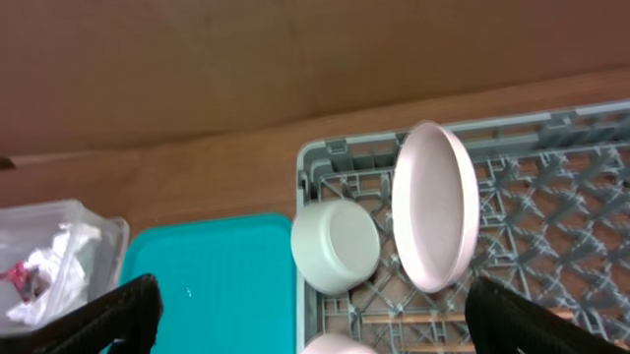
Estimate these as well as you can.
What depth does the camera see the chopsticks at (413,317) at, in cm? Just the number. 40.2
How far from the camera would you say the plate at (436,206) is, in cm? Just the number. 35.4
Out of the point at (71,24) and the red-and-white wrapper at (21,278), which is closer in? point at (71,24)
